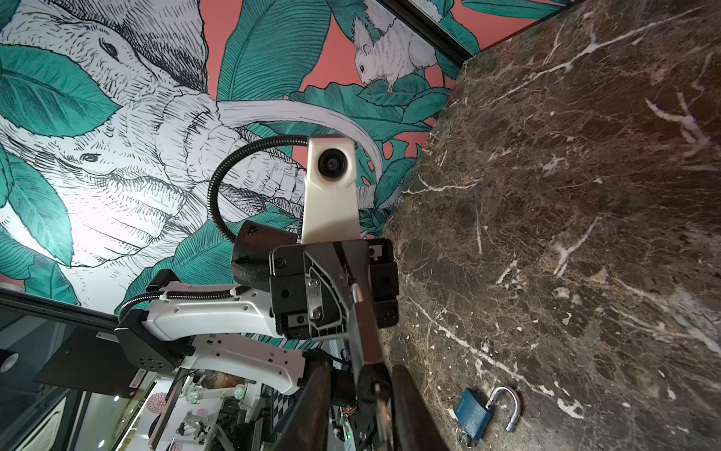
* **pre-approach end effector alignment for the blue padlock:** right 14 cm, then down 22 cm
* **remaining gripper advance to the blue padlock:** 11 cm
